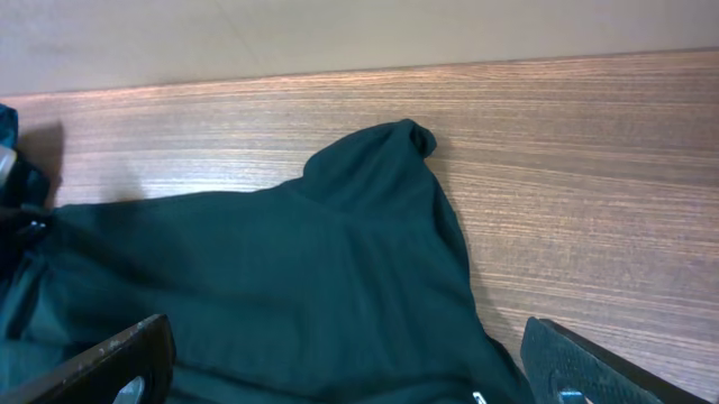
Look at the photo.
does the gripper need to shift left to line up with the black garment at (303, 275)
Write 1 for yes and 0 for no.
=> 1
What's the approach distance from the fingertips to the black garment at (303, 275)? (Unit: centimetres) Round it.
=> Approx. 21 cm.
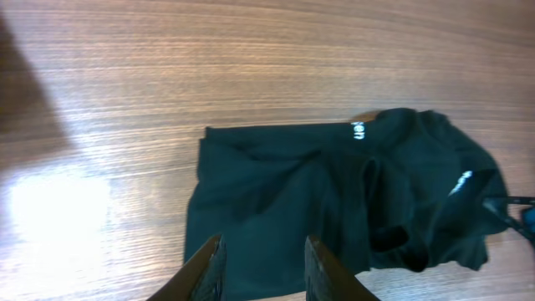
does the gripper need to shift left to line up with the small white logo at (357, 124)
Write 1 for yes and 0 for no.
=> 0
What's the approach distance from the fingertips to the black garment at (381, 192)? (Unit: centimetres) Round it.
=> Approx. 15 cm.
